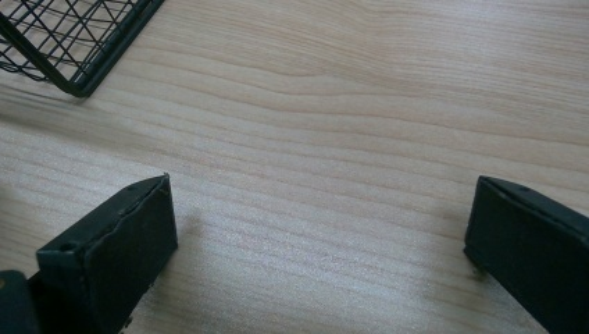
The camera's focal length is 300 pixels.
Operator: Which is at less depth: the spot at [145, 196] or the spot at [343, 117]?
Robot: the spot at [145, 196]
Operator: the depth at the spot at [375, 210]? Measure in inches.
Robot: 4 inches
Operator: How far is the spot at [213, 312] from where the picture was taken? Measure in inches.
Robot: 3 inches
Operator: Along the viewing direction, how far away is the spot at [534, 144]? Measure in inches.
Robot: 4 inches
Operator: Answer this for the image: the spot at [299, 29] closer to the camera than the spot at [513, 262]? Reply YES or NO.
Robot: NO
Operator: Distance of the spot at [343, 117] relative to the spot at [145, 196]? Measure in inches.
Robot: 3 inches
